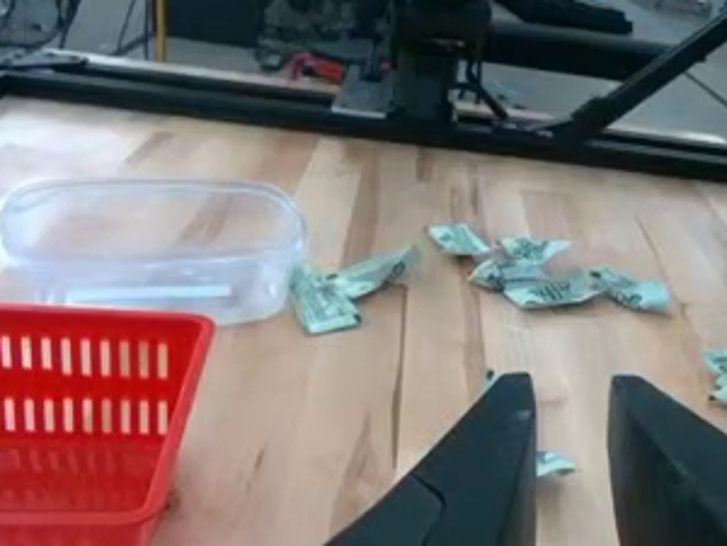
the spot at pixel x=430, y=173/the spot at pixel x=231, y=411 closer to camera = the spot at pixel x=231, y=411
the spot at pixel x=679, y=239/the spot at pixel x=333, y=270 closer to camera = the spot at pixel x=333, y=270
depth at the spot at pixel x=483, y=209 = 22 inches
distance between the spot at pixel x=713, y=253 and the spot at pixel x=483, y=209 = 7 inches
the spot at pixel x=713, y=253 depth estimate = 20 inches
straight-line distance the spot at pixel x=430, y=173 to the spot at pixel x=231, y=411 = 12 inches
distance the spot at pixel x=333, y=270 to the spot at pixel x=679, y=239 = 10 inches
depth at the spot at pixel x=430, y=185 = 23 inches
